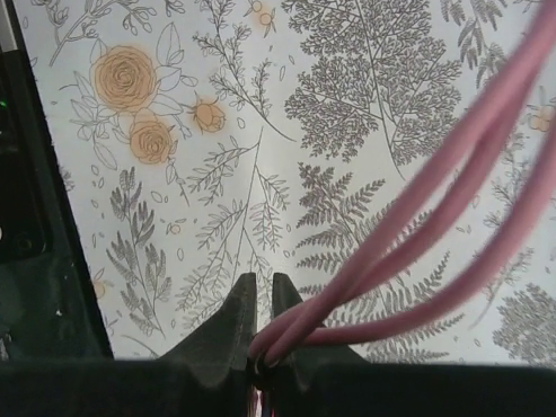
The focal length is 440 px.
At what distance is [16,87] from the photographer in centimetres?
27.4

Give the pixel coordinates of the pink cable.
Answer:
[451,198]

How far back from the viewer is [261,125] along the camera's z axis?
10.88 inches

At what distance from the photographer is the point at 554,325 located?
290 mm

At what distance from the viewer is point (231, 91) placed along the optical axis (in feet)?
0.899

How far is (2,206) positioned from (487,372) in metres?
0.311

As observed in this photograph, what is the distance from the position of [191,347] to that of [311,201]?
0.205 meters

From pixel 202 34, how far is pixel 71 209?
0.451ft

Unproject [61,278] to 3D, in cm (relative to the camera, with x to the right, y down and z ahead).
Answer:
(-14.5, 4.7, 29.0)

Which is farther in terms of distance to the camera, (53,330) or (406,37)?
(53,330)

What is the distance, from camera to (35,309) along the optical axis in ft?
0.958

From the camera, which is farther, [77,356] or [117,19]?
[77,356]

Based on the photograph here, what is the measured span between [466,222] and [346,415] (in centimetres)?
27.7

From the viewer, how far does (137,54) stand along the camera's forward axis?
0.891ft

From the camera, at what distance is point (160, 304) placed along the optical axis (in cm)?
28.9

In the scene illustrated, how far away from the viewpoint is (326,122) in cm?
27.6

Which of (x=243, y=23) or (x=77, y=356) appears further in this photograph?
(x=77, y=356)

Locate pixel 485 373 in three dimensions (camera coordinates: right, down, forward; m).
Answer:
(0.016, 0.012, 0.033)
